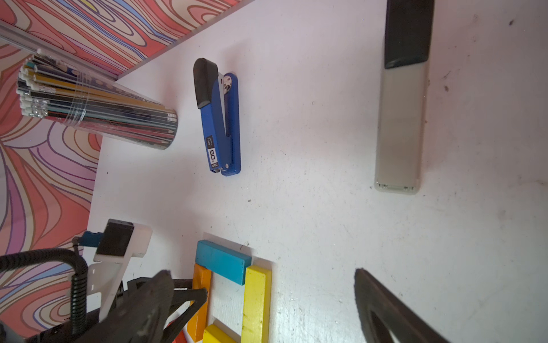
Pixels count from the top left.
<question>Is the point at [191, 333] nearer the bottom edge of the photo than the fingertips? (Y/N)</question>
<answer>Y.</answer>
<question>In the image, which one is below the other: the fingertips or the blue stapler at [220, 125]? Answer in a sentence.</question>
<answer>The fingertips appear below the blue stapler at [220, 125] in the image.</answer>
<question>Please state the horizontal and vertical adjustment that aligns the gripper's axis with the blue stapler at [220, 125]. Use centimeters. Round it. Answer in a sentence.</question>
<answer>It's 7 cm to the left and 2 cm up in the gripper's frame.</answer>
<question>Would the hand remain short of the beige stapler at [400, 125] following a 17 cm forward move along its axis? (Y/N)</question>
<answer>N.</answer>
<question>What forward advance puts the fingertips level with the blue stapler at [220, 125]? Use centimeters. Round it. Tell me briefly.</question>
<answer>20 cm from the fingertips.</answer>
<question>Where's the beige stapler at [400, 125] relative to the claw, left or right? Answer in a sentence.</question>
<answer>The answer is right.</answer>
